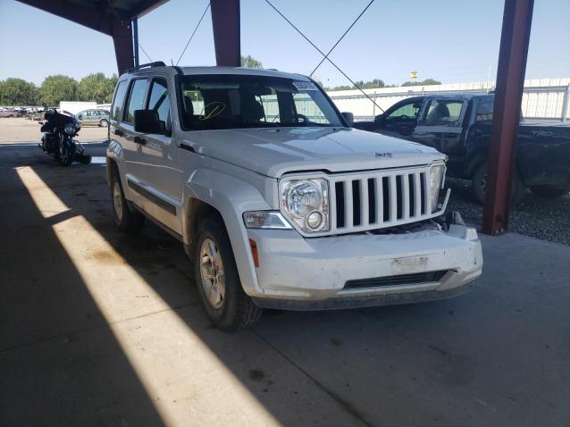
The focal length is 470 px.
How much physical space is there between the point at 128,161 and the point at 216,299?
2693 millimetres

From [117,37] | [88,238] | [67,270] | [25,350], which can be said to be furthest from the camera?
[117,37]

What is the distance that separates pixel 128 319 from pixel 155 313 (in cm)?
21

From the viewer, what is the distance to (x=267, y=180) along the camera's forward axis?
297cm

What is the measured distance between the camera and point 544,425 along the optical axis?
253 cm

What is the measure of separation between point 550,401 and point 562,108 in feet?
44.7

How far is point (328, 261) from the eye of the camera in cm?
284

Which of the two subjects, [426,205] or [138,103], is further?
[138,103]

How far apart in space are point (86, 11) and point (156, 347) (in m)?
15.4

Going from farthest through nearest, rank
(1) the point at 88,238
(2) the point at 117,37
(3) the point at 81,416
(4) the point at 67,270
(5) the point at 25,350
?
(2) the point at 117,37 → (1) the point at 88,238 → (4) the point at 67,270 → (5) the point at 25,350 → (3) the point at 81,416

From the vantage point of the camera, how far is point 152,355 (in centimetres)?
317

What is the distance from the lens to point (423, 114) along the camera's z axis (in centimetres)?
877

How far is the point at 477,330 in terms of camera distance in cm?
358

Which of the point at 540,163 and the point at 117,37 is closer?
the point at 540,163

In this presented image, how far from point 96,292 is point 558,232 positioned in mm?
5844

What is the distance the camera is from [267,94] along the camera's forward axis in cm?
463

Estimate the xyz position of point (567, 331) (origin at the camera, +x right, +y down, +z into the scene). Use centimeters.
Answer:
(214, 90, 357)

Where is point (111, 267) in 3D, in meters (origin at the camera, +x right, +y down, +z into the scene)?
(-1.82, 0.56, 4.93)

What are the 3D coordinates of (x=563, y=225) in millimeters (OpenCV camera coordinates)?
(4027, 175, 6820)

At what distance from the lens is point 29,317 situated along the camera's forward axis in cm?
373

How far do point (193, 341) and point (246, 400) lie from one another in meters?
0.81

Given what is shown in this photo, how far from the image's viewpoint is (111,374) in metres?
2.95

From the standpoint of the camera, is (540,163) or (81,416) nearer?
(81,416)
